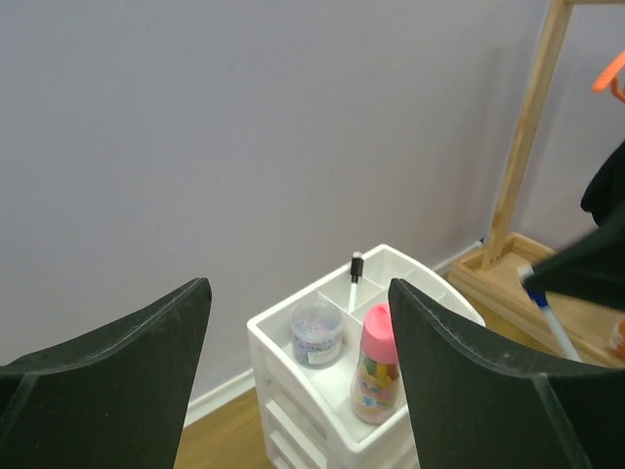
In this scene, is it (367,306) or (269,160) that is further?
(269,160)

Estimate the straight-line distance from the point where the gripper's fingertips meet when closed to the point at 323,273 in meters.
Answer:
0.554

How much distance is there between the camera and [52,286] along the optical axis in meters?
0.428

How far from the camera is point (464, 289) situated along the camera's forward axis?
848mm

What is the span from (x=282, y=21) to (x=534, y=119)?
534mm

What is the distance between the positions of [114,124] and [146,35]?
96 millimetres

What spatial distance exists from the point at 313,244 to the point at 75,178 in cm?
36.6

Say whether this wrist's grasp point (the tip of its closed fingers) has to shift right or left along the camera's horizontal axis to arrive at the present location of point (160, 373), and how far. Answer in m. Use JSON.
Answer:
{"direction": "left", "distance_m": 0.036}

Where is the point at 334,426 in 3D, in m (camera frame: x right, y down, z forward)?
(0.017, 0.166, 0.338)

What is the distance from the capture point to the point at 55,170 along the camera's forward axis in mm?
382

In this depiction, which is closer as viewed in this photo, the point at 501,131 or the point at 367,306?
the point at 367,306

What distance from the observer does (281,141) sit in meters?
0.529

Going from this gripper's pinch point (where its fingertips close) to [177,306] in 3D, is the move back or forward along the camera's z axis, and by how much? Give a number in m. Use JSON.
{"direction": "back", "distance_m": 0.034}

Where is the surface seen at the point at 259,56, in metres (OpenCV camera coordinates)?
(-0.067, -0.221, 0.460)

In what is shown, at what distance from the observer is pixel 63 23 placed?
0.340 meters

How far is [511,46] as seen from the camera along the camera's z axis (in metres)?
0.753

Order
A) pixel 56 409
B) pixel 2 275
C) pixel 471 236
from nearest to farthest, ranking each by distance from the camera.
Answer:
1. pixel 56 409
2. pixel 2 275
3. pixel 471 236

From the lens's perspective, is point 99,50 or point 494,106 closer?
point 99,50

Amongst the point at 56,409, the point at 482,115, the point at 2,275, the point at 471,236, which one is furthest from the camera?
the point at 471,236

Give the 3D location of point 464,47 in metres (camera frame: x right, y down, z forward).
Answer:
(0.265, -0.340, 0.671)

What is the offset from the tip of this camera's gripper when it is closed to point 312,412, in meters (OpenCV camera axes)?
(0.003, 0.149, 0.219)

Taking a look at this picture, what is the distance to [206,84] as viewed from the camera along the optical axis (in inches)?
17.18

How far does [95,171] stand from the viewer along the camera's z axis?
405mm

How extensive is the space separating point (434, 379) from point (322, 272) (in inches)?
23.73

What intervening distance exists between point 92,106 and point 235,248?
0.256 metres

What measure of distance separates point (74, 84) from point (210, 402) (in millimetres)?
503

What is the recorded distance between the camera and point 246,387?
65.9 cm
